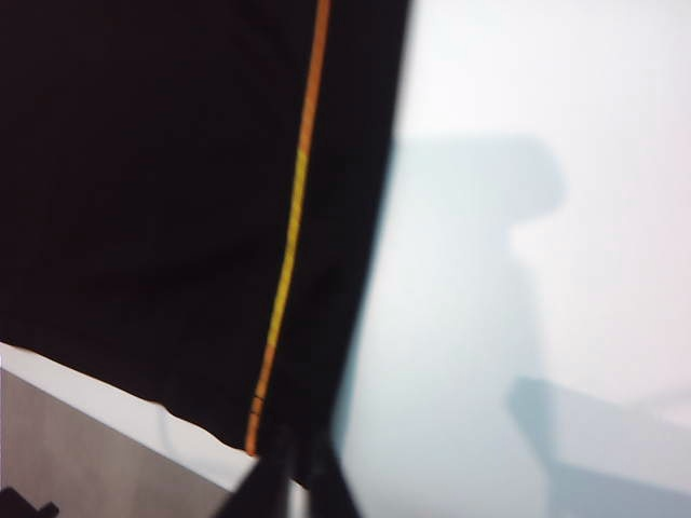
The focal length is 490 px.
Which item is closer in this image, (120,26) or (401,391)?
(401,391)

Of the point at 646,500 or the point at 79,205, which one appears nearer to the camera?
the point at 646,500

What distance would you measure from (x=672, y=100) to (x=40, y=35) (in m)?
0.301

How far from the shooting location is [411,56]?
166mm

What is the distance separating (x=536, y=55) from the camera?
147 millimetres

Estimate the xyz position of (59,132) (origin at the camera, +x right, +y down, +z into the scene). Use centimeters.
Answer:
(-15.2, -6.5, 25.8)

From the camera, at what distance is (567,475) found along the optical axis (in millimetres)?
143

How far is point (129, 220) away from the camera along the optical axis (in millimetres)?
232

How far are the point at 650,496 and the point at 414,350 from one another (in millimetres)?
76

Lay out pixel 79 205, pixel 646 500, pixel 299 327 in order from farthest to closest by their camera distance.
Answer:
pixel 79 205
pixel 299 327
pixel 646 500

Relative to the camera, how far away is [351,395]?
0.176m

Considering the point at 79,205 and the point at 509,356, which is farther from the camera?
the point at 79,205

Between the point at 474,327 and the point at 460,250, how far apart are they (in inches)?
0.97

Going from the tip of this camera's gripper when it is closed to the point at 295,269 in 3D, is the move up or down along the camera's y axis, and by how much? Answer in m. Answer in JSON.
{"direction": "up", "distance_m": 0.033}

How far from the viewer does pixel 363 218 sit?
173mm

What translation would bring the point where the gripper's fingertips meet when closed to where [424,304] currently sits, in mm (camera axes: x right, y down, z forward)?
(33, -21, 67)

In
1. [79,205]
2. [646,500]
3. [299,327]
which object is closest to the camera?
[646,500]

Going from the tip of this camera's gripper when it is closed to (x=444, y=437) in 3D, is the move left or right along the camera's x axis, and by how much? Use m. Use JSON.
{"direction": "right", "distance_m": 0.039}

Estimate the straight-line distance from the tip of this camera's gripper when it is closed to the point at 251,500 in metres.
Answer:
0.020

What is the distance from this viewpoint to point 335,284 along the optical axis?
0.179m

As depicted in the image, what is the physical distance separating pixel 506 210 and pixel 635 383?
0.195 feet

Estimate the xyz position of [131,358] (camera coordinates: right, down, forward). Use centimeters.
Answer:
(-10.3, 4.7, 23.1)

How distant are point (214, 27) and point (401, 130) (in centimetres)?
9.7

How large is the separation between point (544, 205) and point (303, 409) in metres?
0.111

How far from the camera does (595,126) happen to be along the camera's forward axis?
13.9 cm

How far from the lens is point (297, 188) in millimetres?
186

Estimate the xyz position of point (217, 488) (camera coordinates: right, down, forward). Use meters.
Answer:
(-0.056, 0.097, 0.207)
